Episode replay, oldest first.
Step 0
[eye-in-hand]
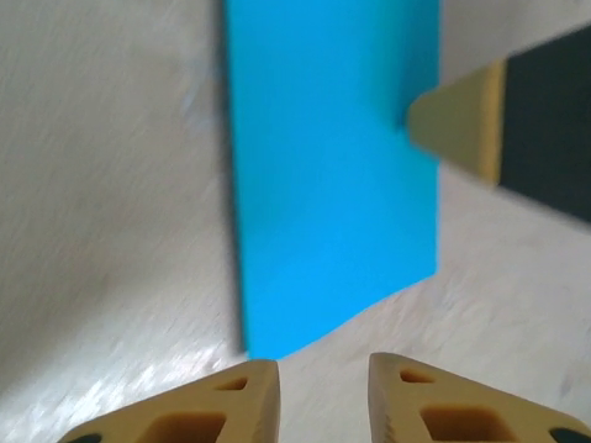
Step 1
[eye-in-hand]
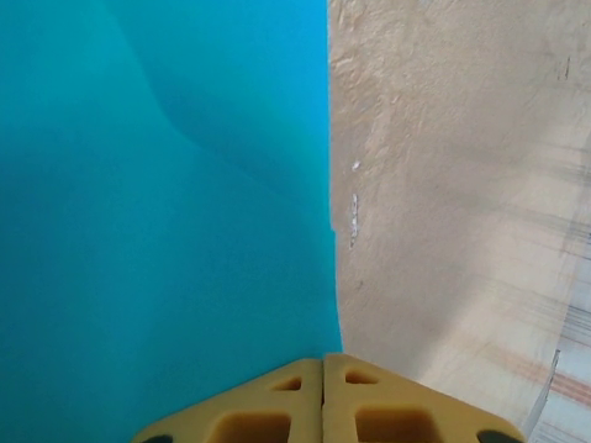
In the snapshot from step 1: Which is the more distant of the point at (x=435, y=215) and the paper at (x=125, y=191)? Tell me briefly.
The point at (x=435, y=215), I'd say.
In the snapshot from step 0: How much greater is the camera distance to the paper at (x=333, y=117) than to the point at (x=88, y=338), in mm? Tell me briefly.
37 millimeters behind.
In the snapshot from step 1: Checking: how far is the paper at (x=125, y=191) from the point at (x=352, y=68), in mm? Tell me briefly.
47 millimeters or so.
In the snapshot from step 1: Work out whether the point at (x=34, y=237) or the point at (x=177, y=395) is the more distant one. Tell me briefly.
The point at (x=177, y=395) is the farther one.
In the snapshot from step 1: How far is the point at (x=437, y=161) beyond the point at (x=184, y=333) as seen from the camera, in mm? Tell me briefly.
Looks like 59 millimeters.
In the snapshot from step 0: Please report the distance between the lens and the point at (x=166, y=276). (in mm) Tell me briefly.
117 millimeters, roughly.
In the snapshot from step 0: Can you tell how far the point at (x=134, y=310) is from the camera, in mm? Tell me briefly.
113 millimeters or so.
